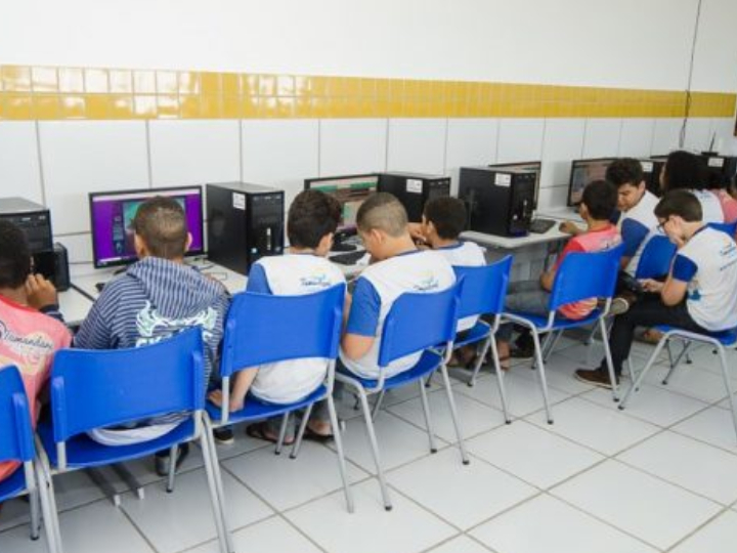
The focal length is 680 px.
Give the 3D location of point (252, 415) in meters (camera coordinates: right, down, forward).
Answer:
(-0.38, 0.45, 2.14)

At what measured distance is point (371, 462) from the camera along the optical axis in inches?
106

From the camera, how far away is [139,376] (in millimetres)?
1715

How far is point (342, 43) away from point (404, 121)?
2.07 feet

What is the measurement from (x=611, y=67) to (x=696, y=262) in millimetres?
2669

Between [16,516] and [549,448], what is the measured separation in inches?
81.7

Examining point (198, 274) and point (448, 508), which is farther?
point (448, 508)

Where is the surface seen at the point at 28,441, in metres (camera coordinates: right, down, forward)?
(-0.81, 0.40, 1.52)

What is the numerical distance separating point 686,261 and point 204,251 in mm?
2147

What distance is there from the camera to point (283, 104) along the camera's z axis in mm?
3415

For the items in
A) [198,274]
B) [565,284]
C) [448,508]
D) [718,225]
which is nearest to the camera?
[198,274]

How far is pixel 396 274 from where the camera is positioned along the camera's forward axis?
2418 millimetres

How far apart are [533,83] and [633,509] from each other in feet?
10.2

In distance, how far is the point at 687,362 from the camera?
4052 mm

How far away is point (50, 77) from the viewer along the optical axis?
103 inches

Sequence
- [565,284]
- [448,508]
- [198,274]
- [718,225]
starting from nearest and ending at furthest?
[198,274] → [448,508] → [565,284] → [718,225]

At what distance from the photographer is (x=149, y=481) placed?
2426 mm

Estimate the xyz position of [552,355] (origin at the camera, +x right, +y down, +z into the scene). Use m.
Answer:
(1.04, 0.46, 4.03)

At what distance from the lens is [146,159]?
2957mm

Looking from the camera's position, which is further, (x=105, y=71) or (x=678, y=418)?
(x=678, y=418)

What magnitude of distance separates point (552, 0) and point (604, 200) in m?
2.01

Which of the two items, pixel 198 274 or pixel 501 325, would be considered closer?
pixel 198 274

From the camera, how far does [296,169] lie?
3.55m
